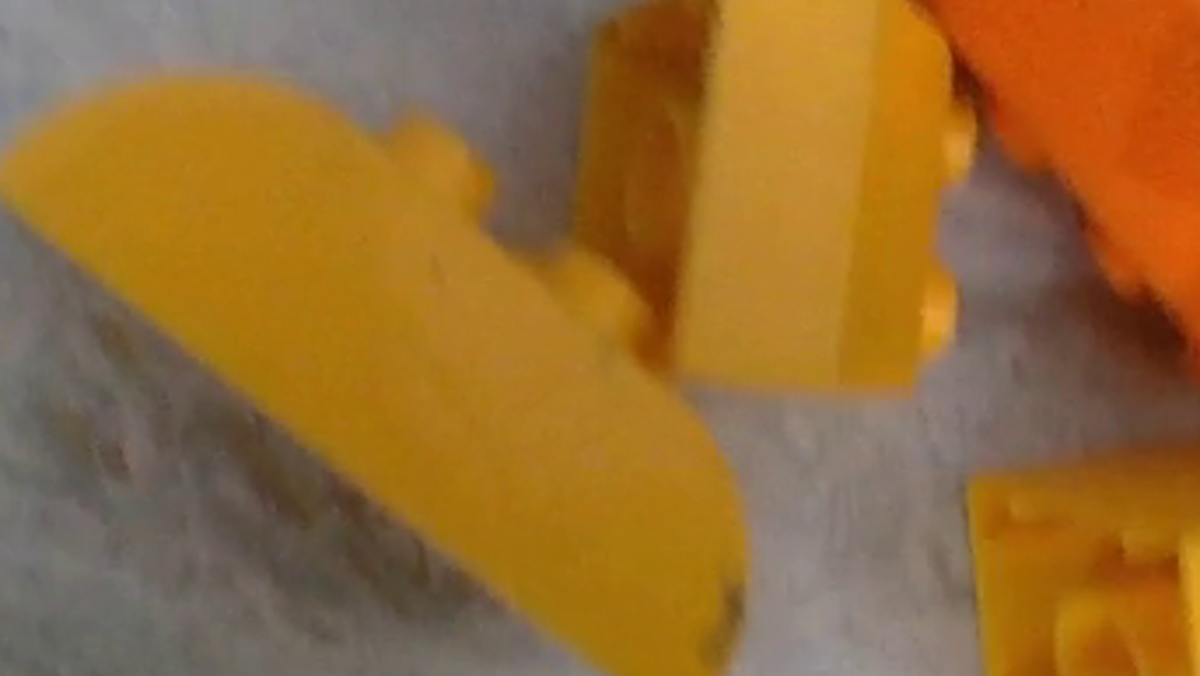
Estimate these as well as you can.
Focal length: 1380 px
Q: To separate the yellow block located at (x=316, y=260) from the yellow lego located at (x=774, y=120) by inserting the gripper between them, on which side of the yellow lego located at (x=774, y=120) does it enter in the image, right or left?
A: Left.
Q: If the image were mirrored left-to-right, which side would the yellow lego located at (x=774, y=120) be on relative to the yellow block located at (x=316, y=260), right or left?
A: Left.
